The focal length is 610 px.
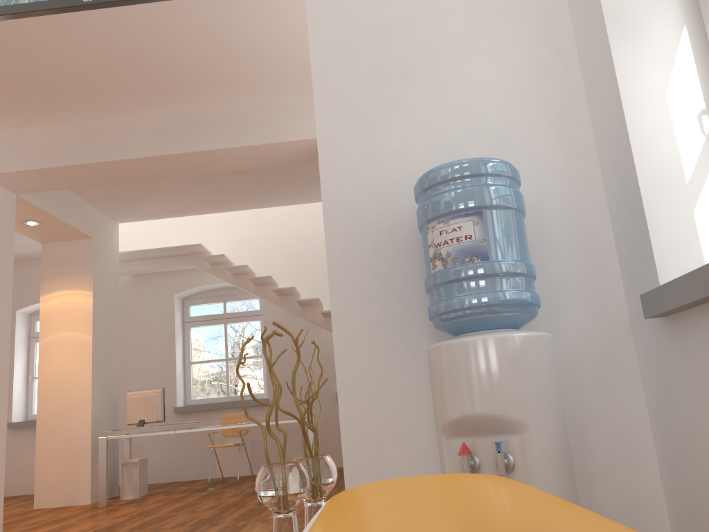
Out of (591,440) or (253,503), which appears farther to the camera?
(253,503)

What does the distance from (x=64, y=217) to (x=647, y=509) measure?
6317mm

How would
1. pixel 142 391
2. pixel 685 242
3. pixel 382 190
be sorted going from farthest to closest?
pixel 142 391, pixel 382 190, pixel 685 242

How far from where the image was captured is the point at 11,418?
28.9 feet

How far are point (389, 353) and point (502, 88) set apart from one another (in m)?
1.19

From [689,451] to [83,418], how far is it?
6.46 metres

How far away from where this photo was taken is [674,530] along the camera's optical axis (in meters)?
2.10

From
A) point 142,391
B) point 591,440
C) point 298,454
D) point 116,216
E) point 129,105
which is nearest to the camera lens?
point 591,440

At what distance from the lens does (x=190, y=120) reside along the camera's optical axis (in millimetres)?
5329

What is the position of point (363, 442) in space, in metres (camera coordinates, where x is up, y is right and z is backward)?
(-0.65, 0.03, -2.27)

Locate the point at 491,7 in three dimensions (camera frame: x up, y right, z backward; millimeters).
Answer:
(1112, 591, -2641)

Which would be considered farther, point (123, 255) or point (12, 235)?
point (123, 255)

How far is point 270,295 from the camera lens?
27.2 feet

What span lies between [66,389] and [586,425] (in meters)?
6.27

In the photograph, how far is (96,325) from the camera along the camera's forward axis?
23.5 ft

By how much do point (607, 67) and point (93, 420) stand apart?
255 inches

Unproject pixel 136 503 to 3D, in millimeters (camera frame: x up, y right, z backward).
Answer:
(-2444, -2252, -6329)

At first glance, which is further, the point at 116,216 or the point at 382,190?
the point at 116,216

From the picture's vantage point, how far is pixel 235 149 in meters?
5.29

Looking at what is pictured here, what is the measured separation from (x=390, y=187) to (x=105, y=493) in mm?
5312

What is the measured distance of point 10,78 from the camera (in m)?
4.66

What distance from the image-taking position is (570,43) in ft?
8.46

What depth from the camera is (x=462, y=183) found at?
2.02 meters
